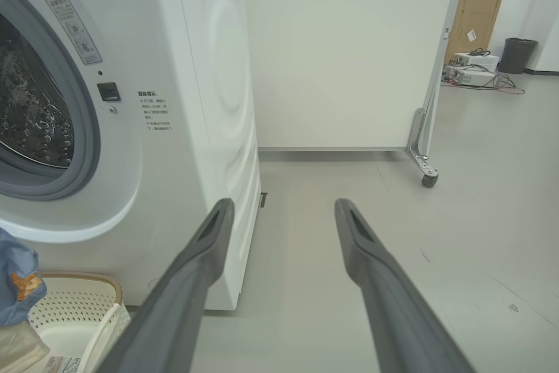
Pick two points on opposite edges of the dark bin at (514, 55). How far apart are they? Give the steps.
True size ≈ 29.7 cm
Endpoints: (502, 52), (528, 59)
Size in pixels = √((528 − 502)² + (59 − 52)²) = 27 px
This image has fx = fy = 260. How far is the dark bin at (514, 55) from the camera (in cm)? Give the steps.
Distance from the camera = focal length × true size / size in pixels = 260 × 29.7 / 27 = 286.0 cm
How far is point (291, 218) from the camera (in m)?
0.795
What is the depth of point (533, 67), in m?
2.655
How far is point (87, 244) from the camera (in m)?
0.417
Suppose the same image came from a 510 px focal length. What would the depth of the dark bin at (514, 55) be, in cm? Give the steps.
Distance from the camera = focal length × true size / size in pixels = 510 × 29.7 / 27 = 561.0 cm
